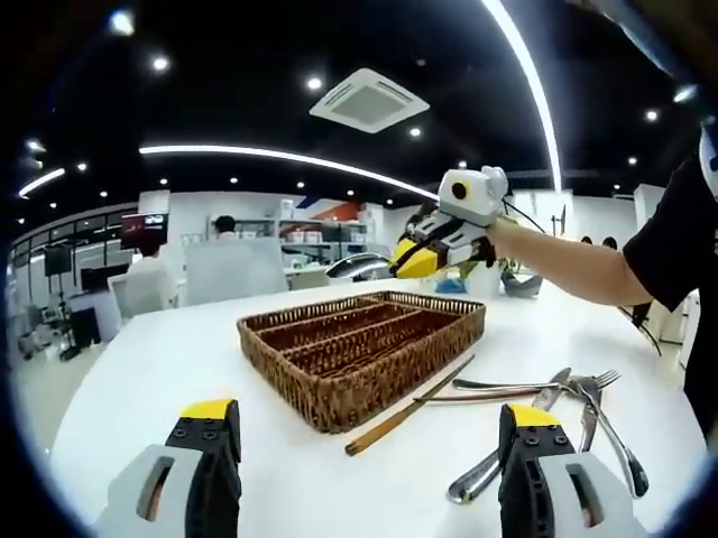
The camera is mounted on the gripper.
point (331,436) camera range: 0.160 metres
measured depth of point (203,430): 0.060 metres
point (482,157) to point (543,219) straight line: 1.894 metres
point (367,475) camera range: 0.120 metres
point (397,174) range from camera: 4.294 metres
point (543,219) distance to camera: 3.754 metres
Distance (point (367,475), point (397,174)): 4.862 metres
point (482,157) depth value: 3.223 metres
